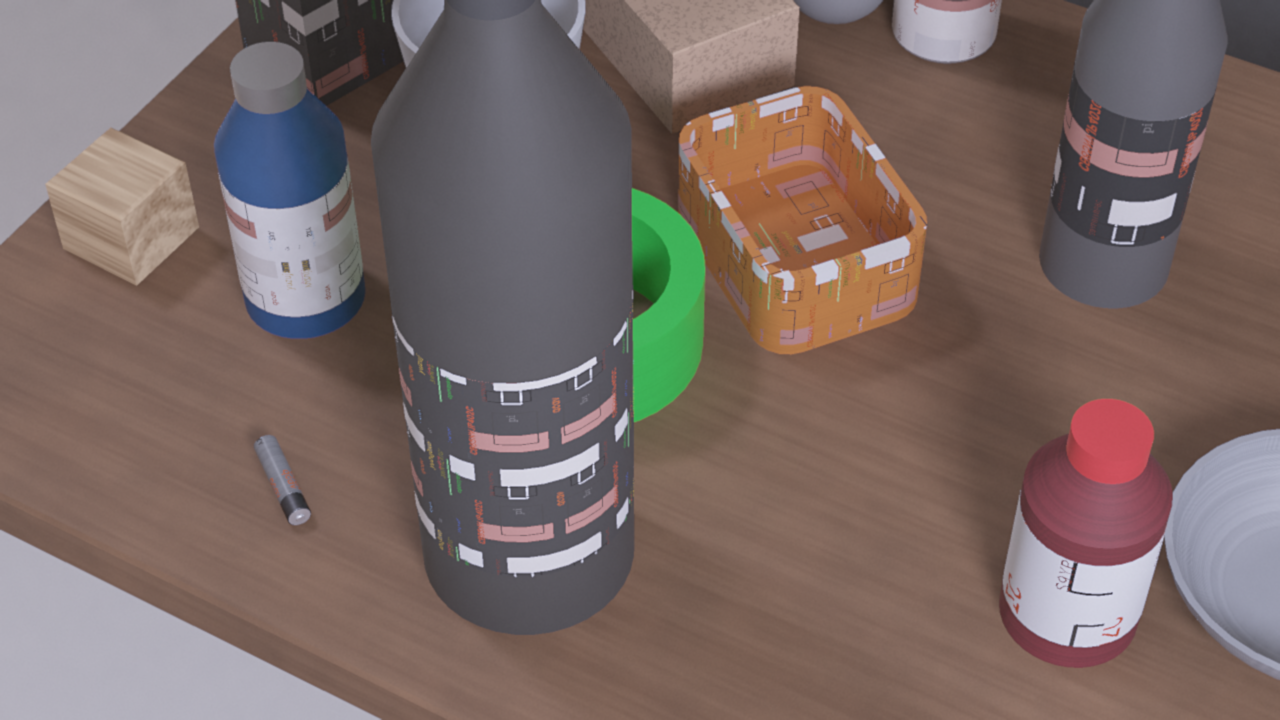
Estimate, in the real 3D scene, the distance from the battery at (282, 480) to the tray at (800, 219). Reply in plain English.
Going straight from the battery at (282, 480) to the tray at (800, 219) covers 0.278 metres.

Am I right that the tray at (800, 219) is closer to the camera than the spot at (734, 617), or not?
No.

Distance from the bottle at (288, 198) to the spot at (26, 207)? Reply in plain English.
The estimated distance from the bottle at (288, 198) to the spot at (26, 207) is 1.304 metres.

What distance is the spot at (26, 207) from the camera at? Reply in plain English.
The camera is separated from the spot at (26, 207) by 2.164 metres.

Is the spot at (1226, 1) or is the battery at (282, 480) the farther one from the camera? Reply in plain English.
Between the spot at (1226, 1) and the battery at (282, 480), the greater distance from the camera belongs to the spot at (1226, 1).

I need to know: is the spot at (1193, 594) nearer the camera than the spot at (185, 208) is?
Yes.

